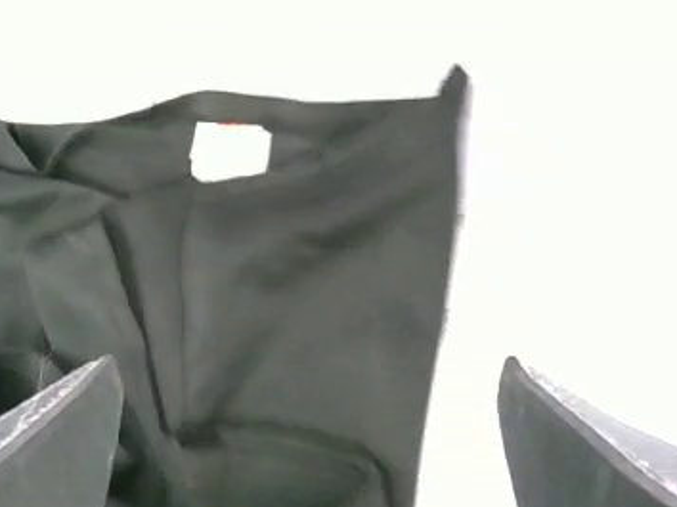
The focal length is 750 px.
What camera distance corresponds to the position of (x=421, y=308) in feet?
0.823

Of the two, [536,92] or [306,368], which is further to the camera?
[306,368]

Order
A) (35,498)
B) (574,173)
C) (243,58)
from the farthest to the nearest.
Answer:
(243,58), (574,173), (35,498)

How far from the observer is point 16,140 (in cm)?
33.0

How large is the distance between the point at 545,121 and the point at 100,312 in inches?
7.79

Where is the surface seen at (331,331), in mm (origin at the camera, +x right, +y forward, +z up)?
(-3, 266, -28)

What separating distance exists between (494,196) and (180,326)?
5.34 inches

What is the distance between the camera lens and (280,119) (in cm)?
27.6

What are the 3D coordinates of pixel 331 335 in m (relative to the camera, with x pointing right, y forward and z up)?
(-0.003, 0.266, -0.029)

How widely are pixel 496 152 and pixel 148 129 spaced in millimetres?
144

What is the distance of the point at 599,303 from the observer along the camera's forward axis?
22.5cm

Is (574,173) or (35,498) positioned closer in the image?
(35,498)

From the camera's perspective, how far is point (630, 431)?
0.347ft

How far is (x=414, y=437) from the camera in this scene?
0.824 ft

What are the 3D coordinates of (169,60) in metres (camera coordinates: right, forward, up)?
(-0.069, 0.303, 0.078)

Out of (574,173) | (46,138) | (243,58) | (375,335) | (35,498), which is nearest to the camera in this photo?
(35,498)

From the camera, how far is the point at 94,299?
0.319 metres

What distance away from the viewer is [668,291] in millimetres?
216

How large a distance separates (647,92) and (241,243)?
0.148 m

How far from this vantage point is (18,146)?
329mm

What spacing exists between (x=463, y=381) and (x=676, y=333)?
0.215 ft

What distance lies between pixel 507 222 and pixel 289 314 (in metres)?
0.086

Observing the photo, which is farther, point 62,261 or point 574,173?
point 62,261
